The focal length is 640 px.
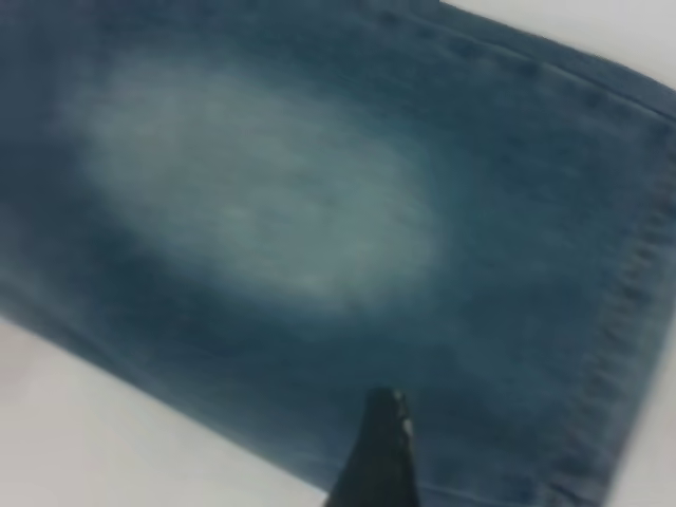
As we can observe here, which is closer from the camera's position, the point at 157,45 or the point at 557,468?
the point at 557,468

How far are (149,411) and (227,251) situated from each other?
80mm

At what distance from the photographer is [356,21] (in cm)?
31.5

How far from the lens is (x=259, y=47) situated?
318mm

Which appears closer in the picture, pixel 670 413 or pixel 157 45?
pixel 670 413

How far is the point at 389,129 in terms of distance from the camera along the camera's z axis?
304 mm

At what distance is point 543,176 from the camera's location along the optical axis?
0.292 m

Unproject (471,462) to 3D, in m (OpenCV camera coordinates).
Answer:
(0.058, 0.085, 0.270)

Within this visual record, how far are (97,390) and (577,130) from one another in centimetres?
24.8

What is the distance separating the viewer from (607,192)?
289 millimetres

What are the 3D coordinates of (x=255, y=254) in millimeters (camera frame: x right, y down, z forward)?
(-36, -3, 298)

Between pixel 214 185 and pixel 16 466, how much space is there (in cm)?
15.6

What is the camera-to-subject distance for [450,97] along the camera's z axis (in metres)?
0.304

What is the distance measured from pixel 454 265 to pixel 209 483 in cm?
14.4

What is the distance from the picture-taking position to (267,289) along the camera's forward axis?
294 mm

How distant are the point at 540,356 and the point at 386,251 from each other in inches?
3.17

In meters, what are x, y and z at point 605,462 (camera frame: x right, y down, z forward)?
(0.113, 0.084, 0.267)

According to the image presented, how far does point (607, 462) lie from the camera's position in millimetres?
267

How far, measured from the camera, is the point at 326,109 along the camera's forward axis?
1.014ft

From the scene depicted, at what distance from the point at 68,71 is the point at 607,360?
288 mm
